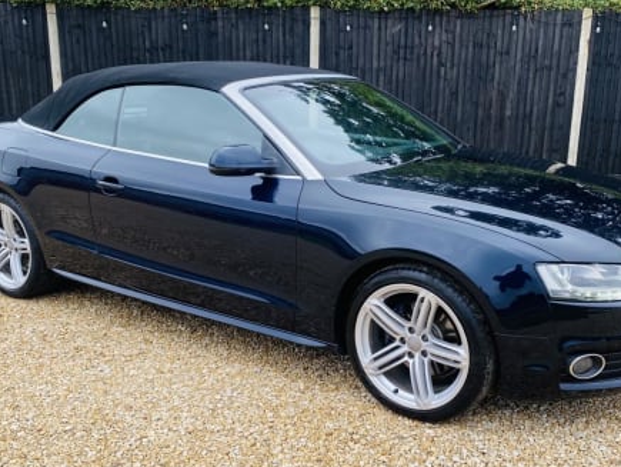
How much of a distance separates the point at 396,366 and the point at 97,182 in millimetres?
2042

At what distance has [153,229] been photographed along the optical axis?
4013 mm

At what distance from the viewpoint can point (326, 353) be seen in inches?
162

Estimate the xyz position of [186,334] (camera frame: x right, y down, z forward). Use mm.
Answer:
(-734, 602, 4333)

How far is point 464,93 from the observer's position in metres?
9.10

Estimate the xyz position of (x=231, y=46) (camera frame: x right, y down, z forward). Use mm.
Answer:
(-992, -2373, 9480)

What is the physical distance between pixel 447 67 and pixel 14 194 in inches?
233

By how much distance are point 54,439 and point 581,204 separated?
2598 mm

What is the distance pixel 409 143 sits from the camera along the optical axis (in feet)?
13.8

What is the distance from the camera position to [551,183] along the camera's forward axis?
3639 millimetres

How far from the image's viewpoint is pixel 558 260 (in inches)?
115

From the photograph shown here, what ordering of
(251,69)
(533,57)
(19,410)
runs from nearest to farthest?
(19,410)
(251,69)
(533,57)

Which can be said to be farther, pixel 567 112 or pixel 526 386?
pixel 567 112

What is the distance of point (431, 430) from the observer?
3.18 metres

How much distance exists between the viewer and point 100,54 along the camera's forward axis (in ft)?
31.9

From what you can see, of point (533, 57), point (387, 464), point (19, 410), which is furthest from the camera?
point (533, 57)

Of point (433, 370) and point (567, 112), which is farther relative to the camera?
point (567, 112)

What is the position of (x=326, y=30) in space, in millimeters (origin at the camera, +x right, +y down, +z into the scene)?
(203, -2524, 9247)

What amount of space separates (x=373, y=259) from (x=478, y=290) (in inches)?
20.1

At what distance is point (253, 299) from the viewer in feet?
12.1

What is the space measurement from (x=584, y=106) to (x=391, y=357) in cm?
662

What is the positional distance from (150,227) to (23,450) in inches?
53.6

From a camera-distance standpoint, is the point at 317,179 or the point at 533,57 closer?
the point at 317,179
